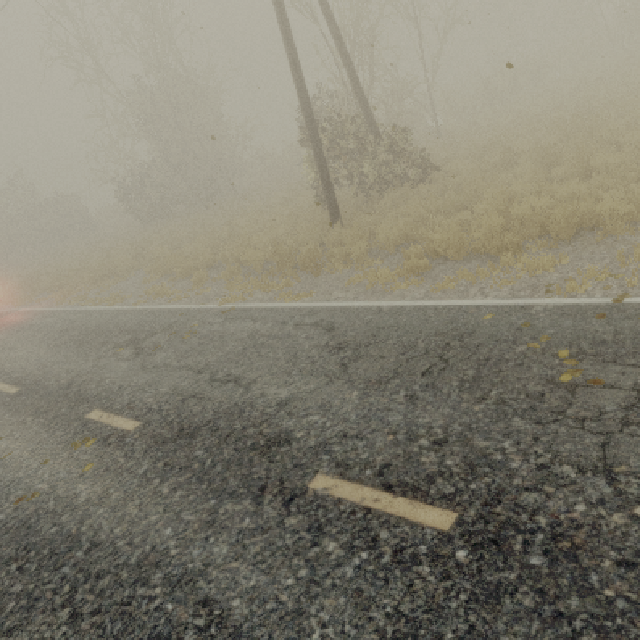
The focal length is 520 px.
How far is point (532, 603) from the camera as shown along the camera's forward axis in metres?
2.75

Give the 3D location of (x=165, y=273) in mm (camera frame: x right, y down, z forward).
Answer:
(-4888, -1397, 17916)

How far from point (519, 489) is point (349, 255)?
28.4 ft

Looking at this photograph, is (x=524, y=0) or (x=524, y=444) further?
(x=524, y=0)

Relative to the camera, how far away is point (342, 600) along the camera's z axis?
3340 millimetres

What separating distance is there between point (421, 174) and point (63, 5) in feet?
61.9

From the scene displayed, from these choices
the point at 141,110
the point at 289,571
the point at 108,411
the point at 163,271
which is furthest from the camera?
the point at 141,110

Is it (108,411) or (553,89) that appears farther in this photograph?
(553,89)

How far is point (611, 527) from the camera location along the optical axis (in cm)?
296

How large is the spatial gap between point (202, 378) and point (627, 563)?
20.7 ft

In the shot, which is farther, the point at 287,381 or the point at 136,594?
the point at 287,381

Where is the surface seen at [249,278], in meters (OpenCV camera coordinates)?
(-1.68, -0.97, 13.46)

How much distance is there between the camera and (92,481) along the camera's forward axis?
630 centimetres

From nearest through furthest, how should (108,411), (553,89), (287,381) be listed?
(287,381) → (108,411) → (553,89)

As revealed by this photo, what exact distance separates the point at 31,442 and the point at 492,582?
739 centimetres

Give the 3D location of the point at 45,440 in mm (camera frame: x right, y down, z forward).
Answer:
(-3916, 1814, 7979)

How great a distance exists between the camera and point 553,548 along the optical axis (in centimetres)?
300

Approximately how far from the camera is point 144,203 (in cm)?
3034

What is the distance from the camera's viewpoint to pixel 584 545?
9.61 ft

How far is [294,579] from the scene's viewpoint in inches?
145

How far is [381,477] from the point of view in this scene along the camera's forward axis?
4285mm

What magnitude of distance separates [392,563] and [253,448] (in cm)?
243

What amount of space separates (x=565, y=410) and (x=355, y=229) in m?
7.92
